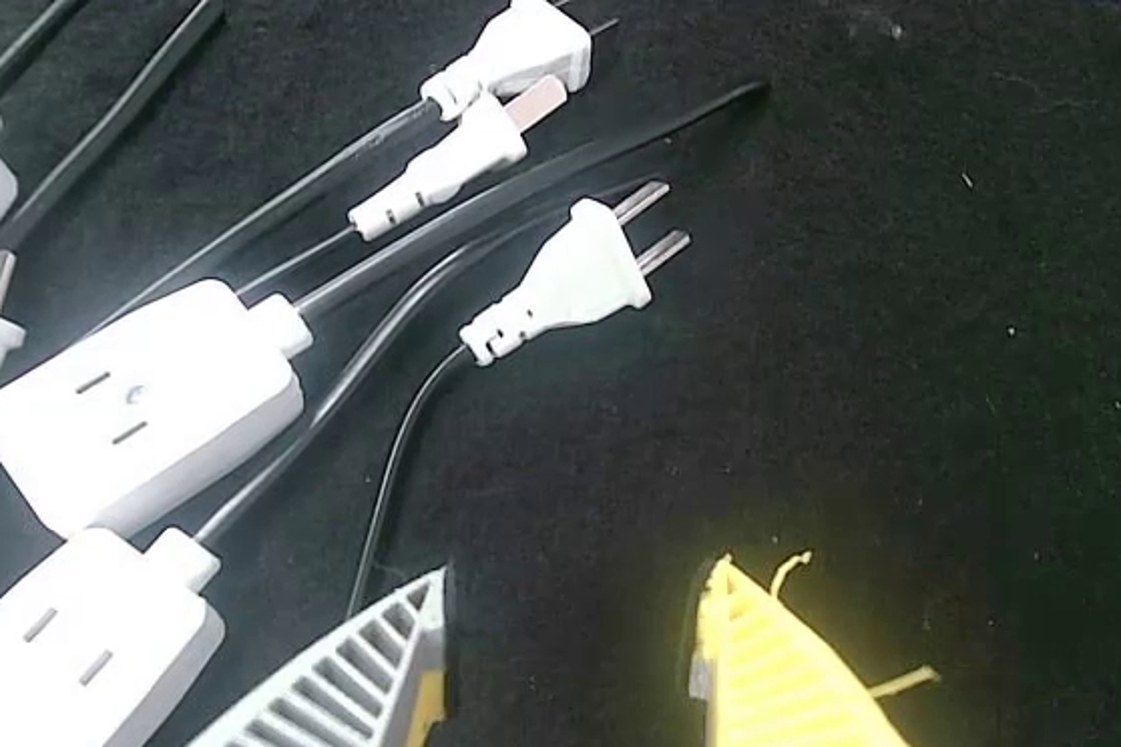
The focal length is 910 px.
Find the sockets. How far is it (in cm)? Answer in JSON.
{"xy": [137, 400], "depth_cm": 16.4}
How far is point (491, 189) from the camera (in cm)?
19.7
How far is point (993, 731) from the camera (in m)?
0.178
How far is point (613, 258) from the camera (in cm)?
18.6
